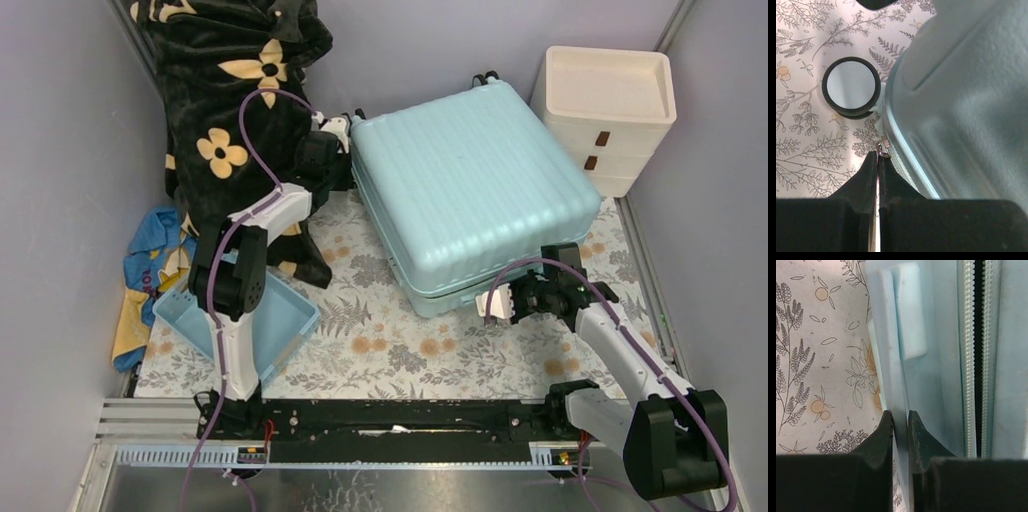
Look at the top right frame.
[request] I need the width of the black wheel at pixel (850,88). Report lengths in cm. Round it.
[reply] 6 cm.
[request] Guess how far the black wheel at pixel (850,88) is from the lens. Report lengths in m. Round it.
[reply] 0.21 m.
